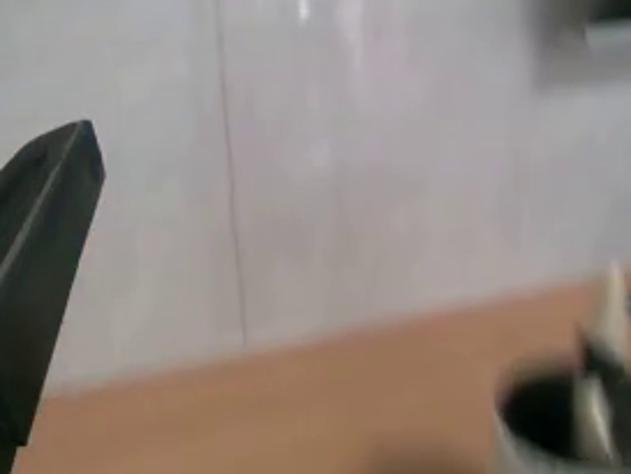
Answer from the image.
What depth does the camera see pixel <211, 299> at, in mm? I'd estimate 883 mm.
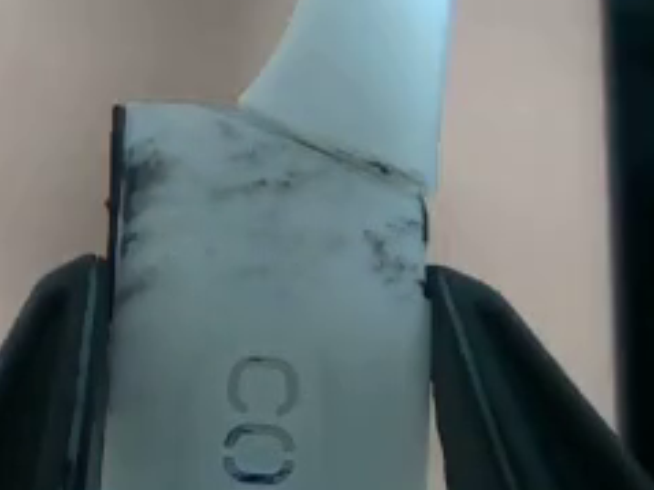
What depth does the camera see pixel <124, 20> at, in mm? I'd estimate 290 mm.
